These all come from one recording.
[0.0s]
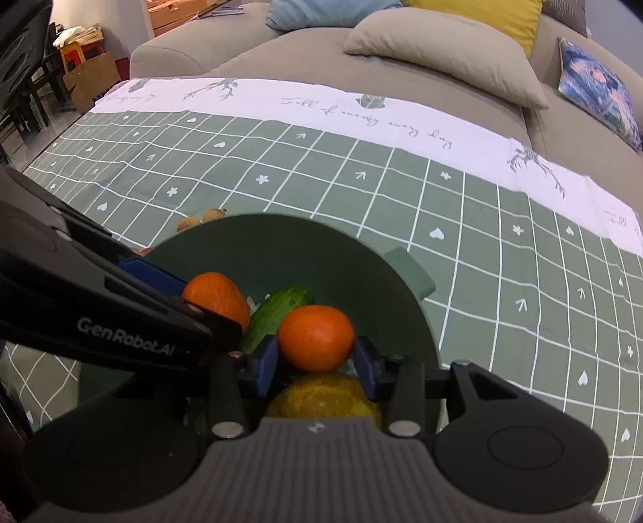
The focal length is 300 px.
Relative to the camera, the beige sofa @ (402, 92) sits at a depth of 43.9 cm.
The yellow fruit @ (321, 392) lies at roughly 14.3 cm from the camera.
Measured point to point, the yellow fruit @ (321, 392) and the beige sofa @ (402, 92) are 49.3 cm apart.
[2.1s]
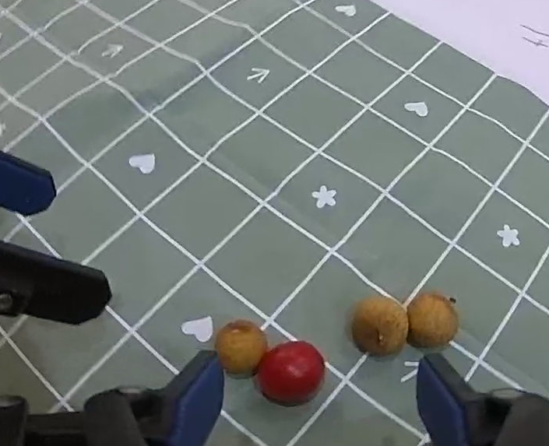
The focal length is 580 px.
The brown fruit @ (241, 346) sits 25.2 cm from the camera.
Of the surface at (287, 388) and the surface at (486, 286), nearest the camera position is the surface at (287, 388).
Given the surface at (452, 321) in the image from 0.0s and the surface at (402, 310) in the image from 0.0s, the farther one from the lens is the surface at (452, 321) in the image from 0.0s.
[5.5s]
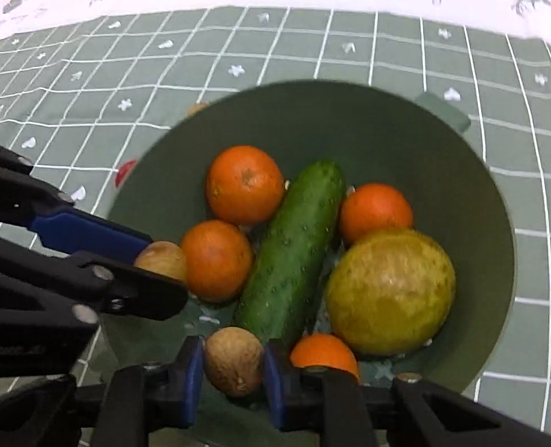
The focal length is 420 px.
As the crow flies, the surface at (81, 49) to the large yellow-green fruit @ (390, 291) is 44.2 cm.
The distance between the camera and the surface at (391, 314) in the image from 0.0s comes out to 16.5 cm.
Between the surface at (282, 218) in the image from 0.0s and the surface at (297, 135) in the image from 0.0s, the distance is 23.1 cm.
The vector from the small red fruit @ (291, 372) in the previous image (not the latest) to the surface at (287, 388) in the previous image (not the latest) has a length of 0.8 cm.
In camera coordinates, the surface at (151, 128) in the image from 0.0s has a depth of 39.4 cm.
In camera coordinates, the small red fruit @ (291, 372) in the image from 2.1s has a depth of 24.6 cm.
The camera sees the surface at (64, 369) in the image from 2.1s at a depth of 26.3 cm.
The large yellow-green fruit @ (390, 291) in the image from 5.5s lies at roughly 18.2 cm from the camera.
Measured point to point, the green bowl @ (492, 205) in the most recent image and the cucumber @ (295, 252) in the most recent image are 10.3 cm apart.
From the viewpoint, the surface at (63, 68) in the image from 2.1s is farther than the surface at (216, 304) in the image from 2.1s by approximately 8.6 cm.
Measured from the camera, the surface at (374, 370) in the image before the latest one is 26.7 cm away.
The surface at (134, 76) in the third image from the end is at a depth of 59.6 cm.
